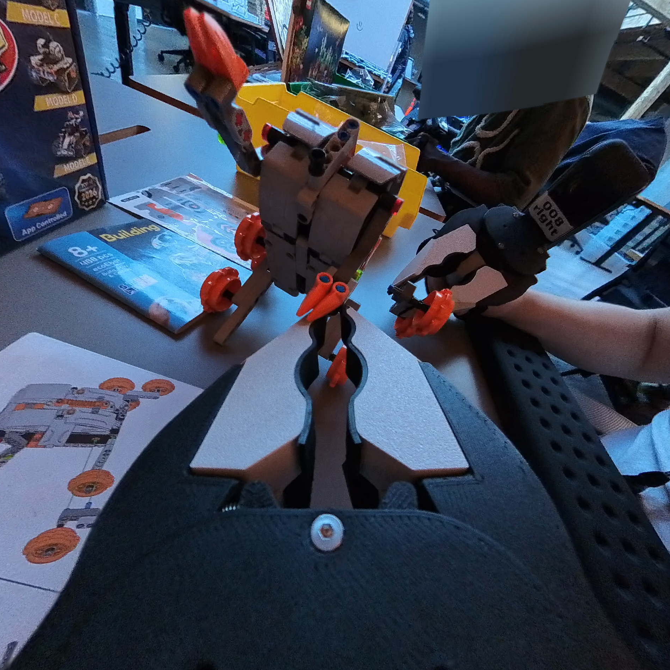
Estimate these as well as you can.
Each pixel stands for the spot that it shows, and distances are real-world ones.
Question: Distance of the spot at (149, 483) relative to the spot at (262, 324)?
Answer: It's about 18.7 centimeters.

Question: I'm trying to tell which is farther from the camera, the spot at (452, 273) or the spot at (408, 444).
Answer: That would be the spot at (452, 273).

Question: Say the depth of the spot at (449, 377).
Answer: I'd say 28.3 centimeters.

Question: Am I right that the spot at (366, 303) is closer to the camera than the spot at (149, 483), or not? True or false?
Answer: false

Question: Taking depth into account, what's the distance between the spot at (408, 444) and the spot at (366, 303)?
Answer: Looks like 25.9 centimeters.

Question: I want to know how far the spot at (262, 324) is from the camera.
Answer: Maybe 24.3 centimeters.

Question: How far away does the spot at (229, 263) sit from the point where this was shot?
Answer: About 27.8 centimeters.

